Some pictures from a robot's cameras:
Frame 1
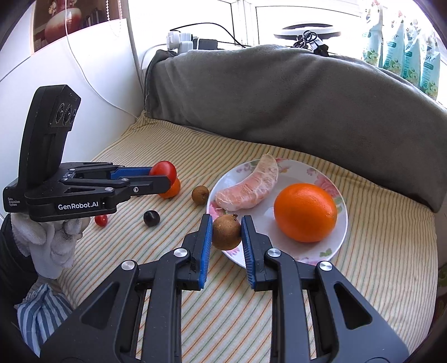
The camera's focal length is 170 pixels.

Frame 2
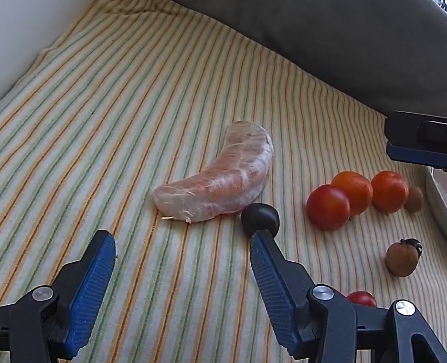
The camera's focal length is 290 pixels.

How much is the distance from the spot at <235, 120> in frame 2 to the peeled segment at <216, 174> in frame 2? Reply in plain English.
The 3D distance between the spot at <235, 120> in frame 2 and the peeled segment at <216, 174> in frame 2 comes to 0.085 metres.
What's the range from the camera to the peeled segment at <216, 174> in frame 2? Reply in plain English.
The range from the camera to the peeled segment at <216, 174> in frame 2 is 0.165 metres.
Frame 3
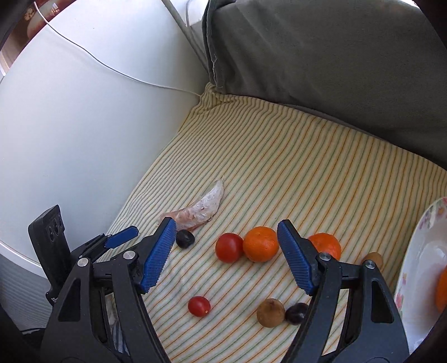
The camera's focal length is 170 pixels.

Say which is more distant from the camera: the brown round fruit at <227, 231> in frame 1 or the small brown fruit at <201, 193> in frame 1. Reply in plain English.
Measured from the camera, the farther of the brown round fruit at <227, 231> in frame 1 and the small brown fruit at <201, 193> in frame 1 is the small brown fruit.
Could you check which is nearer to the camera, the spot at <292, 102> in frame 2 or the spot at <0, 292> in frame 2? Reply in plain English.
Between the spot at <292, 102> in frame 2 and the spot at <0, 292> in frame 2, the one that comes first in depth is the spot at <0, 292> in frame 2.
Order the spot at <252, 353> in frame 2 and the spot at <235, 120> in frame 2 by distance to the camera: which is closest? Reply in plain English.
Measured from the camera, the closer of the spot at <252, 353> in frame 2 and the spot at <235, 120> in frame 2 is the spot at <252, 353> in frame 2.
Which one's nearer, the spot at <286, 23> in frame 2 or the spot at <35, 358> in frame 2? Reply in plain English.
Between the spot at <286, 23> in frame 2 and the spot at <35, 358> in frame 2, the one more in the foreground is the spot at <35, 358> in frame 2.
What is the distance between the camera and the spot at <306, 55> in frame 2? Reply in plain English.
The distance between the lens and the spot at <306, 55> in frame 2 is 0.340 metres.
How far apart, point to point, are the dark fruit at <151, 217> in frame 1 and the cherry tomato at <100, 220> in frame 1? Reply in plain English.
A straight line from the dark fruit at <151, 217> in frame 1 to the cherry tomato at <100, 220> in frame 1 would be 0.101 metres long.
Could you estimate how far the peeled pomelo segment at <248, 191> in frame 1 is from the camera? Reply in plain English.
The scene depth at the peeled pomelo segment at <248, 191> in frame 1 is 0.218 metres.
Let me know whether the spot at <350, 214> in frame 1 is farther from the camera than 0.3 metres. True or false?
False.
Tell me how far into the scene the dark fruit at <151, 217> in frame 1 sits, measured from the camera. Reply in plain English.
The camera sees the dark fruit at <151, 217> in frame 1 at a depth of 0.220 metres.
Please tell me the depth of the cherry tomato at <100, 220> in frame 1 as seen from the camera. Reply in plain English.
Relative to the camera, the cherry tomato at <100, 220> in frame 1 sits at a depth of 0.220 metres.
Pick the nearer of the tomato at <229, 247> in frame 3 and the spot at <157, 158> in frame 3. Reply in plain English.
In the depth comparison of the tomato at <229, 247> in frame 3 and the spot at <157, 158> in frame 3, the closer one is the tomato at <229, 247> in frame 3.
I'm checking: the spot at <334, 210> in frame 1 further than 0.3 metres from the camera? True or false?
False.
